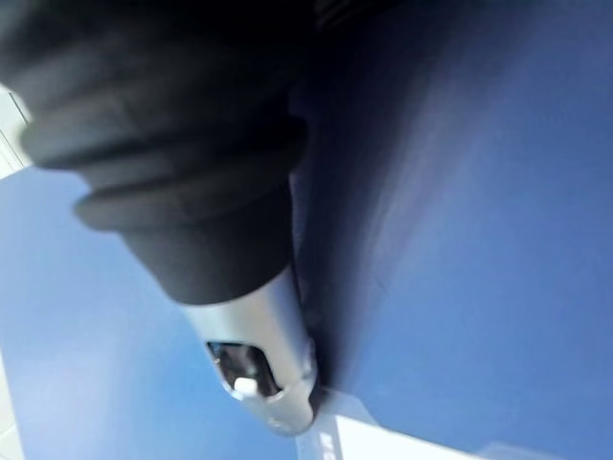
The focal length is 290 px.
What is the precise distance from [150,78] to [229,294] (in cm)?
4.8

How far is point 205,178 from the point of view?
0.070 m

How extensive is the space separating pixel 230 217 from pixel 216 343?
0.039 metres

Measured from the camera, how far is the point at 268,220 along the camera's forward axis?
0.070 m

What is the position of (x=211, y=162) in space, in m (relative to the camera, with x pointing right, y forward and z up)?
(-0.021, 0.072, 0.019)

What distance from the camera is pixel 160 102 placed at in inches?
2.38

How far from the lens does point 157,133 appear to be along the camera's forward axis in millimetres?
66

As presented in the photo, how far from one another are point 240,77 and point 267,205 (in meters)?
0.027

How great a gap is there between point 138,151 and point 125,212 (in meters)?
0.014

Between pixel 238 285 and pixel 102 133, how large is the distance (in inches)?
1.74

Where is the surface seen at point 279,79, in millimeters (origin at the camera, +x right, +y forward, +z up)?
(-4, 61, 34)

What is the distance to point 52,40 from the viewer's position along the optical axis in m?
0.046

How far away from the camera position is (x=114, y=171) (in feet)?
0.206

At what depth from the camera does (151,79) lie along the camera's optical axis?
0.166 feet

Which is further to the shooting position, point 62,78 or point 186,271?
point 186,271

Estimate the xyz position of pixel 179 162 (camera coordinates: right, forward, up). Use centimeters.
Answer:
(-2.8, 6.9, 1.9)

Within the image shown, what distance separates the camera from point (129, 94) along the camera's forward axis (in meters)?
0.058

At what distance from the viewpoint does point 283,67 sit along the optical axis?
0.198 ft

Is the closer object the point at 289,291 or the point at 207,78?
the point at 207,78
